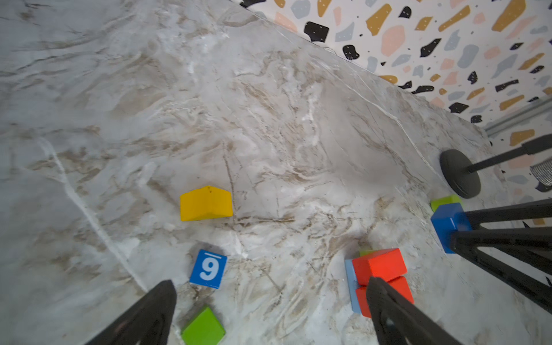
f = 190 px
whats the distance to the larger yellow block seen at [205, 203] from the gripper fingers 0.136 m
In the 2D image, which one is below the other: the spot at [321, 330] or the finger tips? the spot at [321, 330]
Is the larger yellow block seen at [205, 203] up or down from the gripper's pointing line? down
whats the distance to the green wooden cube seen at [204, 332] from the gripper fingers 0.133 m
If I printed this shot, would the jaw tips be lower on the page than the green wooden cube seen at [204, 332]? no
